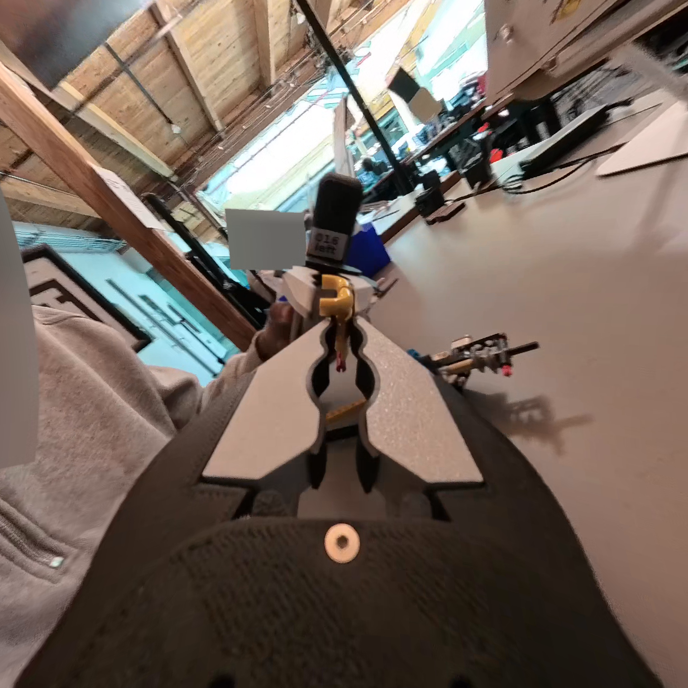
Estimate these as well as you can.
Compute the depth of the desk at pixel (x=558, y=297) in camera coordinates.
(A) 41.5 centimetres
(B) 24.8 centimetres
B

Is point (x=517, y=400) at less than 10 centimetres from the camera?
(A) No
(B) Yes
A

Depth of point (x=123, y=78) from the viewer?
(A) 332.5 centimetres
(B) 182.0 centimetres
A

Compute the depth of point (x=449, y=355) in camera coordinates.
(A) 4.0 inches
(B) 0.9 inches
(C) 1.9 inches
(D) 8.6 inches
D

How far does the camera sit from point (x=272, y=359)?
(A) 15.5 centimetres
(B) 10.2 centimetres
B

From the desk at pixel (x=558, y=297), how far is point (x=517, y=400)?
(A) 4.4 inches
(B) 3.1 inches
A

